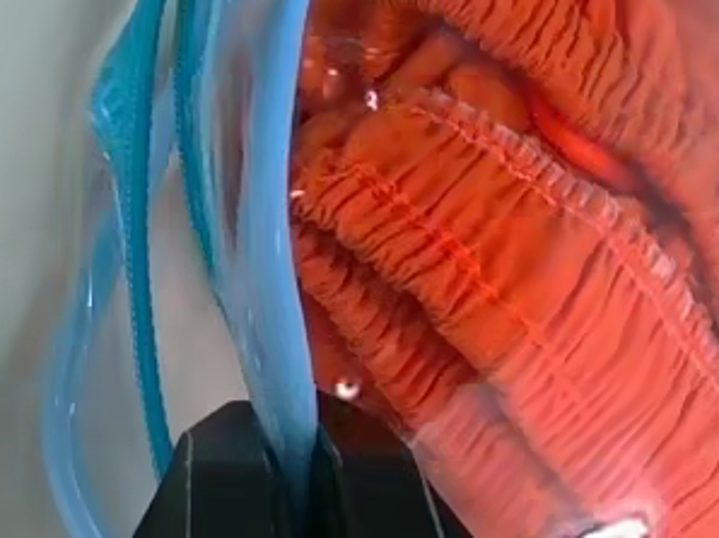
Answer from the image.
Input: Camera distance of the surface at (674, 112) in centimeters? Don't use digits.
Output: Fifteen centimetres
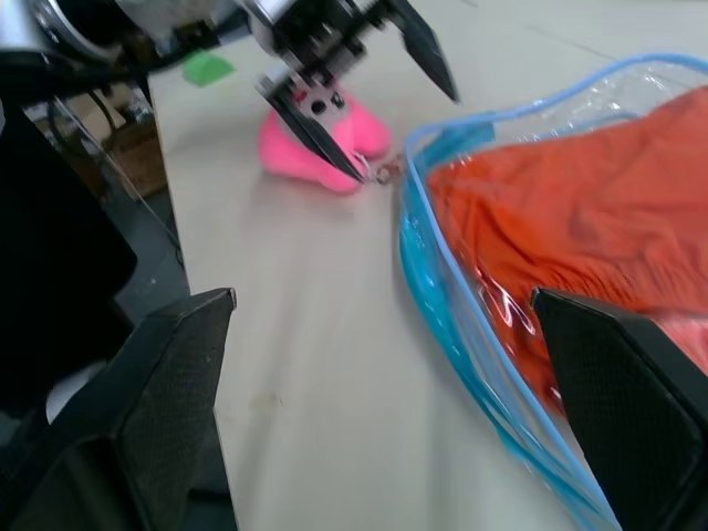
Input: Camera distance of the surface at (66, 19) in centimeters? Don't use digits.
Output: Twenty-seven centimetres
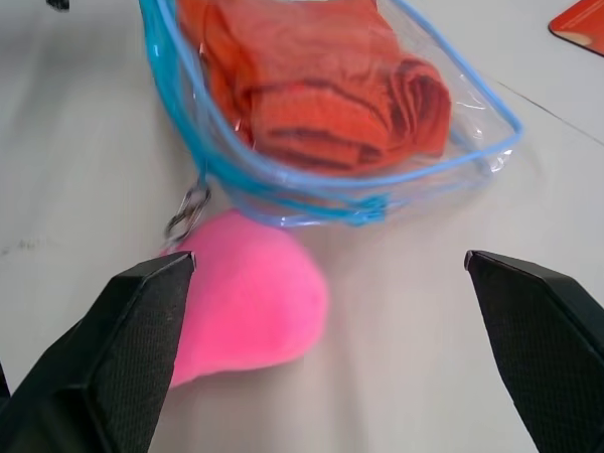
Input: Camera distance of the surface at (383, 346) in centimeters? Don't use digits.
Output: Twenty centimetres
